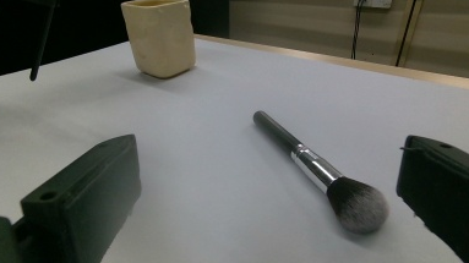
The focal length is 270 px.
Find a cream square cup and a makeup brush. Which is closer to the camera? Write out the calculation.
Cream square cup: at (158, 16), depth ~ 36.7 cm
Makeup brush: at (358, 202), depth ~ 16.9 cm
Compare the depths: 16.9 < 36.7
Closer: makeup brush
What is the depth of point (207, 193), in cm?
21.3
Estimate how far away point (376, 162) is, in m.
0.23
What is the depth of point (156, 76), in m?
0.43
